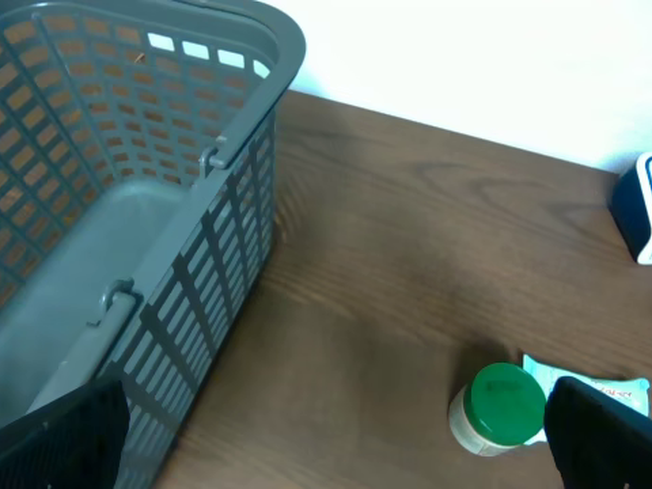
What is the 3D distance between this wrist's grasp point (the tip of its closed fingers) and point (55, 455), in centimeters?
5.1

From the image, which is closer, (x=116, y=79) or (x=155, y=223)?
(x=116, y=79)

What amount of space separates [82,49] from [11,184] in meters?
0.147

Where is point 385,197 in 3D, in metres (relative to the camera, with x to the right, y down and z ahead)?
(0.081, -0.064, 0.602)

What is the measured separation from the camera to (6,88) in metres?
0.399

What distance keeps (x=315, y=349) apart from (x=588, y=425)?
1.370ft

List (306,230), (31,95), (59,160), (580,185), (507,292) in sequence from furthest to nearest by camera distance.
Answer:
1. (580,185)
2. (306,230)
3. (507,292)
4. (59,160)
5. (31,95)

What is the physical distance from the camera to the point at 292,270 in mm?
539

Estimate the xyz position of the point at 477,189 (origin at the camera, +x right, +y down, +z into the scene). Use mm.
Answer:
(212, -77, 612)

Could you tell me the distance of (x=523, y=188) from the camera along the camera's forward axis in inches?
24.17

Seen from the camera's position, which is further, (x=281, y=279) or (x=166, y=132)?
(x=281, y=279)

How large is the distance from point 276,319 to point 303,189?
19.4cm

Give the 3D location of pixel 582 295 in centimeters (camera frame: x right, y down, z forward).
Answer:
(30.8, 6.1, 52.2)

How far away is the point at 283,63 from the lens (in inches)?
12.13

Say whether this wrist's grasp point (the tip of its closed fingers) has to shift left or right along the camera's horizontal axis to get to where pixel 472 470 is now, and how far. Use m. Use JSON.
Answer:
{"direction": "right", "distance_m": 0.140}

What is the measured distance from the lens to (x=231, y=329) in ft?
1.630

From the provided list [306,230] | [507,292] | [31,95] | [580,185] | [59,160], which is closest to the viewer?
[31,95]

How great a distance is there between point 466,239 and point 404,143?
0.608 feet

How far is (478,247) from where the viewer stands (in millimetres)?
558

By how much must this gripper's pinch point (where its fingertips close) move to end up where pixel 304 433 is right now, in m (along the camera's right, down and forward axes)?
(-0.022, 0.154, 0.342)

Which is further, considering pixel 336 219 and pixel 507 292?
pixel 336 219

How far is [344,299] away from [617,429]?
44.9cm

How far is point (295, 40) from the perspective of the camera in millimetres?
322

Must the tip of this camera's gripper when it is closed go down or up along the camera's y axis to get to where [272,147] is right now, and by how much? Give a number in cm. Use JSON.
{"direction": "up", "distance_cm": 11.5}

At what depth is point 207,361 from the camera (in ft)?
1.385

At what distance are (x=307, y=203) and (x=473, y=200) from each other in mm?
227

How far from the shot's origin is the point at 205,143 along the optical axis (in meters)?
0.473
